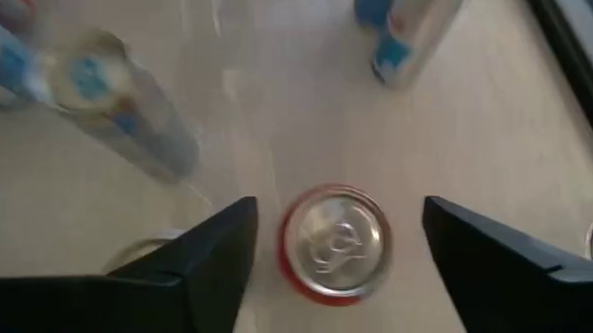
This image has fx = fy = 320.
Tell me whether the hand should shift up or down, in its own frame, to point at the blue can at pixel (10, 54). Go up.
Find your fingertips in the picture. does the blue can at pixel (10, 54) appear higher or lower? In the picture, the blue can at pixel (10, 54) appears higher than the fingertips.
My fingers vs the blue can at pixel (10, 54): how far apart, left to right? From here, 26 centimetres to the left.
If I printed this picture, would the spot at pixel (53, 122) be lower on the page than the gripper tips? No.
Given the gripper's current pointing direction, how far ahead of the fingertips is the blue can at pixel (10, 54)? About 18 centimetres, forward only.
